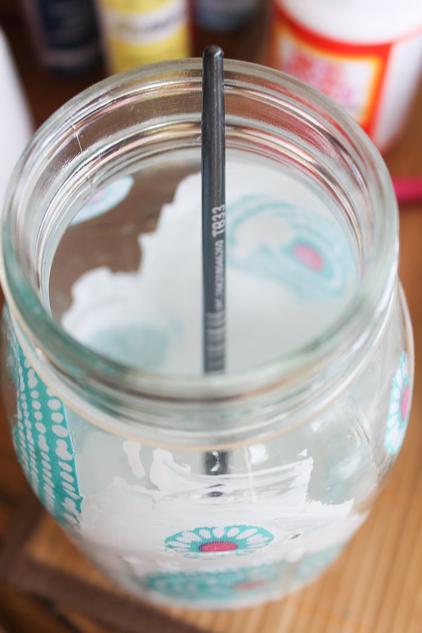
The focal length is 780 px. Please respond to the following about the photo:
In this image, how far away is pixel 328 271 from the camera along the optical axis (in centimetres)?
38

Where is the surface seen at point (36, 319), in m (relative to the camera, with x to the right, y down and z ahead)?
(-0.05, 0.00, 0.22)

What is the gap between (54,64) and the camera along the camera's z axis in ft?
1.74

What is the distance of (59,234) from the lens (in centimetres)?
28

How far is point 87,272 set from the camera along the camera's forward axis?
0.38 metres

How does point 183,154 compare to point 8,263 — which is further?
point 183,154

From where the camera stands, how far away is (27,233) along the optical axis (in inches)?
9.4

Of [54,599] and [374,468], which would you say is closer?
[374,468]

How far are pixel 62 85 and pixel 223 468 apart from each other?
0.37 meters

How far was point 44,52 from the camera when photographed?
0.53 meters

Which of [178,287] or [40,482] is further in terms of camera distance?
[178,287]

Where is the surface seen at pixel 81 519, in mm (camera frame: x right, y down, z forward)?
(-47, 74, 284)

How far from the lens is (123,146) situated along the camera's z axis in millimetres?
294

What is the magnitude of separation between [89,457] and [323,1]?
27 centimetres

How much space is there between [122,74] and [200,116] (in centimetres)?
3

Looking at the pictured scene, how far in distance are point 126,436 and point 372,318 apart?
0.08 m

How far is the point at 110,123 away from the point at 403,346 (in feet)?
0.44

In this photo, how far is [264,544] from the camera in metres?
0.29

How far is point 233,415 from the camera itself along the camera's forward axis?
214 mm

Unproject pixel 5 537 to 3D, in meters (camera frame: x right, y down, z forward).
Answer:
(-0.10, 0.11, 0.40)

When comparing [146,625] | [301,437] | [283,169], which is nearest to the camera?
[301,437]

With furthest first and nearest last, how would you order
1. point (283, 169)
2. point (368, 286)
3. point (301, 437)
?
point (283, 169)
point (301, 437)
point (368, 286)

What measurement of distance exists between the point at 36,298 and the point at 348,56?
0.27 m
